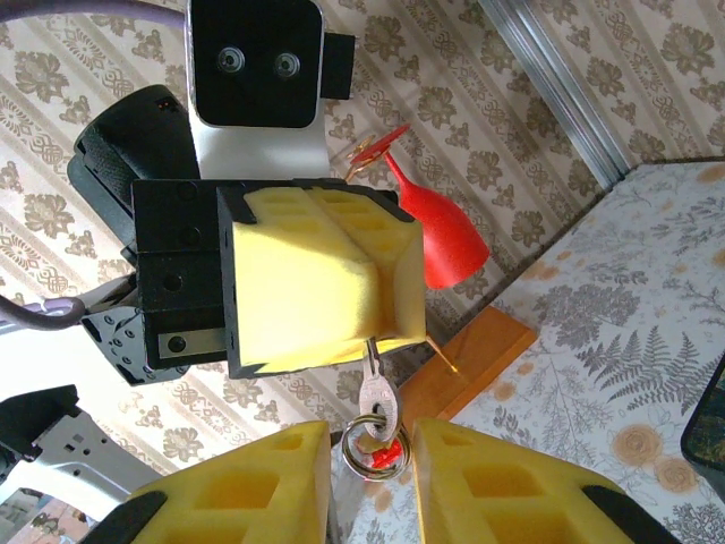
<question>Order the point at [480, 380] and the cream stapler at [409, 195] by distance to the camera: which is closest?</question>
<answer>No cream stapler in view, so I can't say.</answer>
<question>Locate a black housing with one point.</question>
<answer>[170, 283]</answer>
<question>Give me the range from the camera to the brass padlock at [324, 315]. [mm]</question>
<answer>No brass padlock in view, so I can't say.</answer>
